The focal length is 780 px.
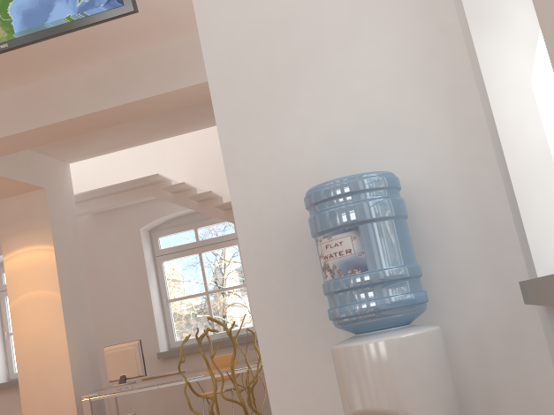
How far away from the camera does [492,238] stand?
3.20m

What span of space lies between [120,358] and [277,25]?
5.59 metres

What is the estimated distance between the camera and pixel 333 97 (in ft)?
11.1

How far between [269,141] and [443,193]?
0.77 m

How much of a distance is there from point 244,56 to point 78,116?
3.22 meters

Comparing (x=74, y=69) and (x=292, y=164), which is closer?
(x=292, y=164)

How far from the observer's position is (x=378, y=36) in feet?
11.1

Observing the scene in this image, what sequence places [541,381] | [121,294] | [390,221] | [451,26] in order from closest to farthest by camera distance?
[390,221] < [541,381] < [451,26] < [121,294]

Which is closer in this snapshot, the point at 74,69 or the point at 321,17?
the point at 321,17

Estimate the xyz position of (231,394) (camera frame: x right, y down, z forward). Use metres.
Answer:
(-0.58, 2.31, 9.84)

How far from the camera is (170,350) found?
32.7 ft

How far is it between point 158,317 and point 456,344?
7520mm

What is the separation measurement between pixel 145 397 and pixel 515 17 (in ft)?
26.8

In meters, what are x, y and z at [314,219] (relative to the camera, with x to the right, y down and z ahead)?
(0.14, 0.04, 2.98)

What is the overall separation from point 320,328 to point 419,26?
1.35 meters

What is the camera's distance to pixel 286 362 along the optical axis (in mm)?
3315

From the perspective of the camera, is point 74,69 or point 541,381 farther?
point 74,69

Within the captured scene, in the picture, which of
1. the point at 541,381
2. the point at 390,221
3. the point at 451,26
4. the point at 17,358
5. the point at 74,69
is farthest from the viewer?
the point at 17,358

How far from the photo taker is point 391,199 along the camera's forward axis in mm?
2929

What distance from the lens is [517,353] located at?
313cm

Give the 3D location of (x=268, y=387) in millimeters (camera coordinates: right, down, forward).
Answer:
(-39, 747, 3319)

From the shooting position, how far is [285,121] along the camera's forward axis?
3430mm

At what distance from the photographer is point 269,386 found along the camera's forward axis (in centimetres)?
332
